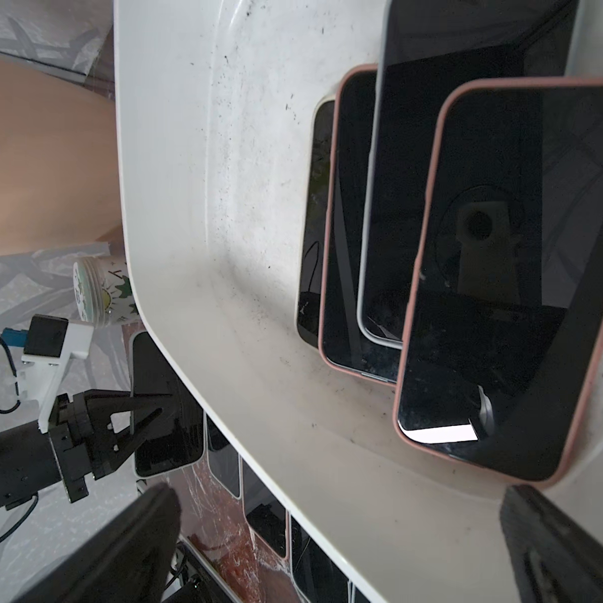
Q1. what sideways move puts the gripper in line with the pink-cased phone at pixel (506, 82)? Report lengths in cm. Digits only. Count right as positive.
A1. 5.9

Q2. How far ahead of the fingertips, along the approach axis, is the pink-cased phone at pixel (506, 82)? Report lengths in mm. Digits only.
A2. 81

